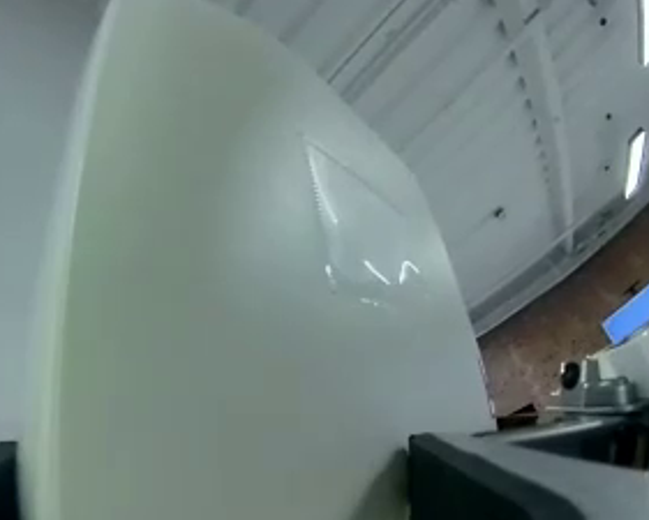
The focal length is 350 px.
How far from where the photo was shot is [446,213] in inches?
119.06

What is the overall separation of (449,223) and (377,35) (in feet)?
6.266

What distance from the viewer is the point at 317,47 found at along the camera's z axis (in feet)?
4.961

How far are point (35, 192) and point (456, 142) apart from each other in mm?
2548

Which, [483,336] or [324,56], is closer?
[324,56]

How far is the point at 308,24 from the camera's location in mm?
1408

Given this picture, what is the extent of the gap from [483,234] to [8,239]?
389.2cm

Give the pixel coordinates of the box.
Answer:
(227,479)

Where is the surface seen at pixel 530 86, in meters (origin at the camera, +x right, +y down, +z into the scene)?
(1.474, -1.186, 2.280)

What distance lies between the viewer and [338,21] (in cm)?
146.0

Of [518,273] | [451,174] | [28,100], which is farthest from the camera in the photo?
[518,273]

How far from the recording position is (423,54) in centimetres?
178.1

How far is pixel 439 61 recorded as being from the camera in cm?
185.4

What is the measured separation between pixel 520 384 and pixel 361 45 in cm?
501.0

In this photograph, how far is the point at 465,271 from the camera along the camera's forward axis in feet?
13.532

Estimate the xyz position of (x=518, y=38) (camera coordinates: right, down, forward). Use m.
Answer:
(1.238, -1.324, 1.925)

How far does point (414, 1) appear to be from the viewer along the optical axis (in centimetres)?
152.7

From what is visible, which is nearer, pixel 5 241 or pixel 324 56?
pixel 5 241
